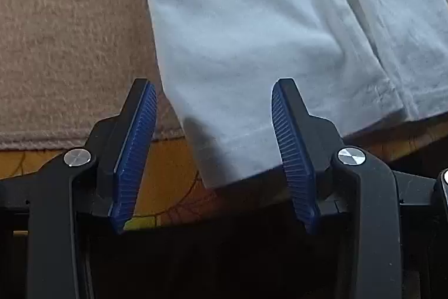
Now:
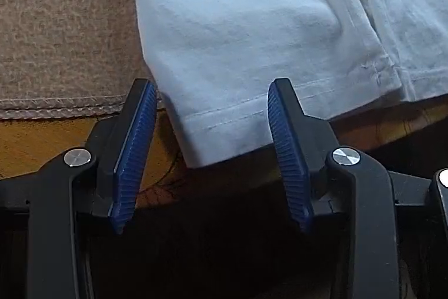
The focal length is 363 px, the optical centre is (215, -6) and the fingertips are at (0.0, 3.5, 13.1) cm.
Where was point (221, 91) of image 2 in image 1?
[235, 119]
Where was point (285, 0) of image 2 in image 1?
[292, 34]
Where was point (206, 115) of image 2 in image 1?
[222, 141]
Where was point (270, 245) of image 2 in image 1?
[284, 258]
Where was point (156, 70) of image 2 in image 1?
[175, 103]
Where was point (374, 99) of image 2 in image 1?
[377, 120]
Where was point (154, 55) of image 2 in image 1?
[173, 89]
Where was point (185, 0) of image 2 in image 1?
[199, 38]
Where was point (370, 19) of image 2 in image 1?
[372, 46]
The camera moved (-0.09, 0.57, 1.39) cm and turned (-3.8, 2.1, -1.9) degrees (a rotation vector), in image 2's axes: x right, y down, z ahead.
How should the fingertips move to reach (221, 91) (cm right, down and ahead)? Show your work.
Same point in image 1: (235, 119)
Lens distortion: small
Corrected for the turn = (235, 119) rotated by (3.8, -2.1, 1.9) degrees = (218, 93)
Shift in x = 218 - 221 = -3 px, too small to triangulate
Depth by eye ≈ 12.4 cm
Right of the camera = (x - centre x) * depth / focal length = (221 - 215) * 12.4 / 363 = 0.2 cm
Down from the camera = (y - centre y) * depth / focal length = (91 - (-6)) * 12.4 / 363 = 3.3 cm
From the fingertips = (right, down, depth) - fingertips = (0.2, 3.3, 12.4) - (0.0, 3.5, 13.1) = (0.2, -0.2, -0.7) cm
Between the fingers? yes
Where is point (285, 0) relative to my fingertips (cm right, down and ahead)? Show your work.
Same point in image 1: (292, 34)
Lens distortion: small
Corrected for the turn = (292, 34) rotated by (3.8, -2.1, 1.9) degrees = (277, 12)
Shift in y = 12 - 0 = 12 px
Pixels from centre = 12 - (-6) = 18 px
Depth = (focal length * move down - pixels from centre * move ahead) / shift = (363 * 0.57 - 18 * 1.39) / 12 = (206.91 - 25.02) / 12 = 181.89 / 12 = 15.2 cm
Right of the camera = (x - centre x) * depth / focal length = (285 - 215) * 15.2 / 363 = 2.9 cm
Down from the camera = (y - centre y) * depth / focal length = (0 - (-6)) * 15.2 / 363 = 0.3 cm
From the fingertips = (right, down, depth) - fingertips = (2.9, 0.3, 15.2) - (0.0, 3.5, 13.1) = (2.9, -3.2, 2.1) cm
Between the fingers? no
